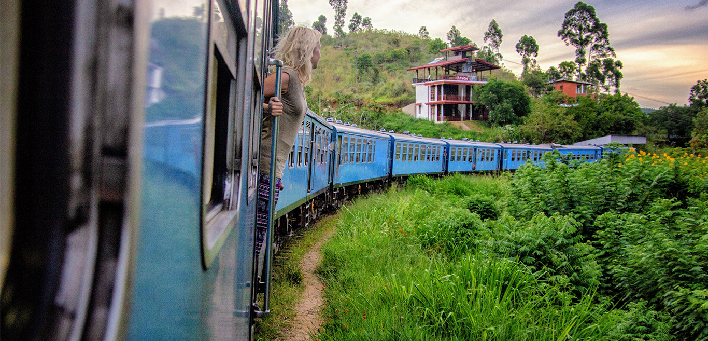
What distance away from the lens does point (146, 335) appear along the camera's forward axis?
0.57m

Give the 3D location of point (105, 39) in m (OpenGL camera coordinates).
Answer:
(-0.21, 0.11, -0.44)

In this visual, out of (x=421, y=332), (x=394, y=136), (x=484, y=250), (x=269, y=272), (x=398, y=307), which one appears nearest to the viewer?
(x=269, y=272)

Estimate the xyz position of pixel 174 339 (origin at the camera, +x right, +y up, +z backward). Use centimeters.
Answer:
(-25, -24, -71)

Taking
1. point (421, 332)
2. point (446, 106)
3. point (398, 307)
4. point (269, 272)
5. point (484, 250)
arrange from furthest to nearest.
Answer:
point (446, 106) → point (484, 250) → point (398, 307) → point (421, 332) → point (269, 272)

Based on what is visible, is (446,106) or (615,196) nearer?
(615,196)

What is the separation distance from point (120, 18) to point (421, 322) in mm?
4145

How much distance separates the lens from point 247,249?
2.25 metres

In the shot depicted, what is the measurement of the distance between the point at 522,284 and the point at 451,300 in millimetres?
1005

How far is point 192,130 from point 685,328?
4832 mm

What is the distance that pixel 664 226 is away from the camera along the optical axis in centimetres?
555

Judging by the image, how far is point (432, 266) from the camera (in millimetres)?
6312

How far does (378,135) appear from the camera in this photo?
51.9 ft

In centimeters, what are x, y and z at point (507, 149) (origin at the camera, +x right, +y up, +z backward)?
(806, 109, -2683)

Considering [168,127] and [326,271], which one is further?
[326,271]

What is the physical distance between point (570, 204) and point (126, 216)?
759 centimetres

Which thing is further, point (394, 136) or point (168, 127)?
point (394, 136)

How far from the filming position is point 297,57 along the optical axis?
9.59 feet

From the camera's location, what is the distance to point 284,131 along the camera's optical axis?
3.09m

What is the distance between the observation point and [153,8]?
0.52 m

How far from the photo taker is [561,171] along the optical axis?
25.1 ft

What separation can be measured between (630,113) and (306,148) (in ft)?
173

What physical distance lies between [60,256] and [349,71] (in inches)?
3027
